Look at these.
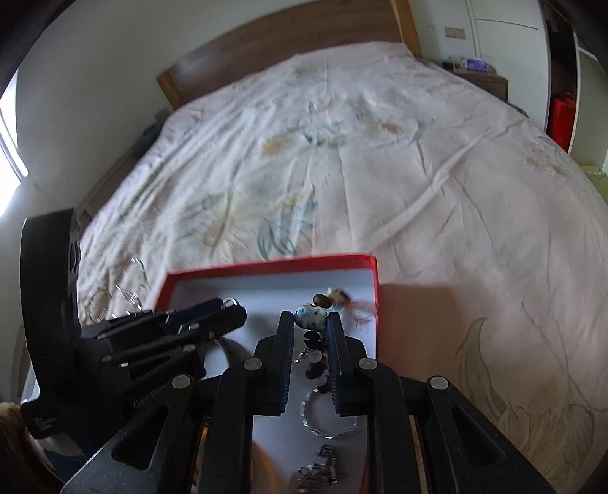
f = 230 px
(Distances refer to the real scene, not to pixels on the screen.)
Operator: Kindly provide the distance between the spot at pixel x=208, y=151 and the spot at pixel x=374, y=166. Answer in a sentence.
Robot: The distance is about 44.1 cm.
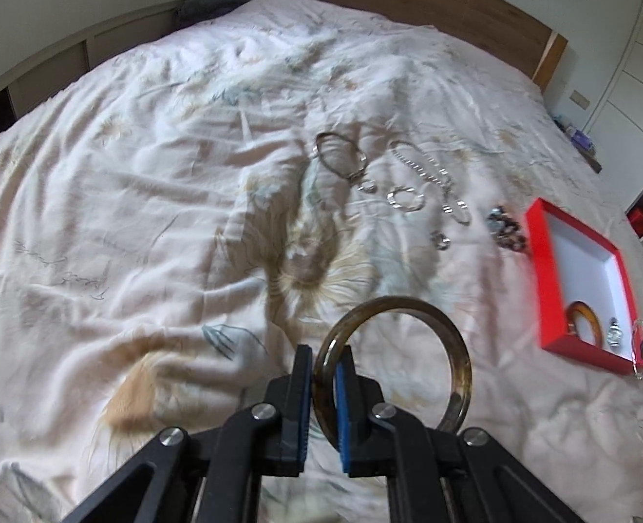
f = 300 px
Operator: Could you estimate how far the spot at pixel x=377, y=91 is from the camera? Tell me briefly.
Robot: 44.3 cm, roughly.
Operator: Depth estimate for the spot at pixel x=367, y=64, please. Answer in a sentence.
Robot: It's 63.3 cm away.
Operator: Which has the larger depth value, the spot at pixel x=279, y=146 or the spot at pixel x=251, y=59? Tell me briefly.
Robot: the spot at pixel x=251, y=59
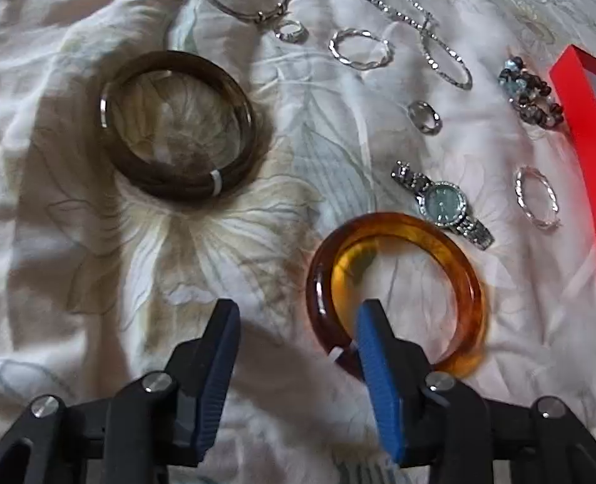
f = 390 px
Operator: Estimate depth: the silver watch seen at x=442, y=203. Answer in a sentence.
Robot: I'd say 17.8 cm.
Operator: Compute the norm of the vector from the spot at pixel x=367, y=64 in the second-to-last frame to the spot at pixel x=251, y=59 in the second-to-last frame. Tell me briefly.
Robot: ~29.2 cm
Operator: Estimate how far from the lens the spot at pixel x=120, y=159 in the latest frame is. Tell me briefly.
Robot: 13.9 cm.
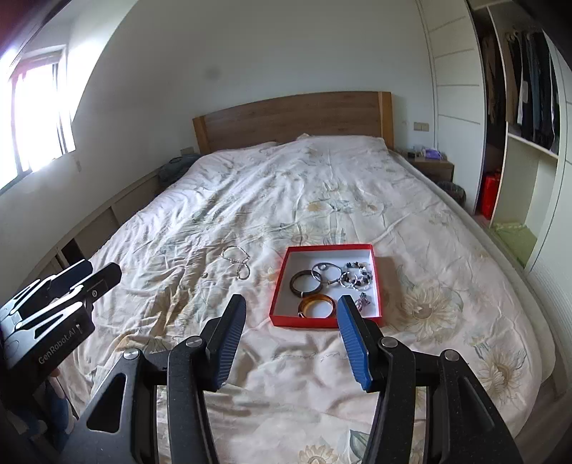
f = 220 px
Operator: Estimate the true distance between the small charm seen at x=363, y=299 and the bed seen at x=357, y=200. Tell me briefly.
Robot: 47.0 cm
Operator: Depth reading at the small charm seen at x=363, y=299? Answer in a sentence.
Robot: It's 41.4 cm away.
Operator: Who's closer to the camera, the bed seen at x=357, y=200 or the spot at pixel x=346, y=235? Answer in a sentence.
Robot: It looks like the spot at pixel x=346, y=235 is nearer.
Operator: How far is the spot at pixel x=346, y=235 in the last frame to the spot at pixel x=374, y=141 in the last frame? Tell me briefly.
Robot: Roughly 120.5 cm.
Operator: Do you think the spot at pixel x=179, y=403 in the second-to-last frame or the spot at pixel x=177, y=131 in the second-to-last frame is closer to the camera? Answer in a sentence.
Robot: Pretty sure it's the spot at pixel x=179, y=403 in the second-to-last frame.
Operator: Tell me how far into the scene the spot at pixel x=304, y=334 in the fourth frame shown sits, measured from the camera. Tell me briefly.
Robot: Maybe 37.6 cm.
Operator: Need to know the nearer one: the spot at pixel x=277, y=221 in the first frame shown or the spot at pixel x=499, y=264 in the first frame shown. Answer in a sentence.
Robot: It's the spot at pixel x=499, y=264 in the first frame shown.
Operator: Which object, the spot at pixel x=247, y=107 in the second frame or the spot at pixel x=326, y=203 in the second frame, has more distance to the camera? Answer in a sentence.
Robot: The spot at pixel x=247, y=107 in the second frame is further.
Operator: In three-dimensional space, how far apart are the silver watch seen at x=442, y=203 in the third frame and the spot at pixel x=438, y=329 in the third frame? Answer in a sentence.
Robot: I get 6.4 cm.
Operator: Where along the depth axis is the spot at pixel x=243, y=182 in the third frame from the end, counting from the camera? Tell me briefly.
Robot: 26.3 cm or so.
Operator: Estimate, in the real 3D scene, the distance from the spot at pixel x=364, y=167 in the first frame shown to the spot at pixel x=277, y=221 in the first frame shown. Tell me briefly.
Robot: Just about 11.9 cm.
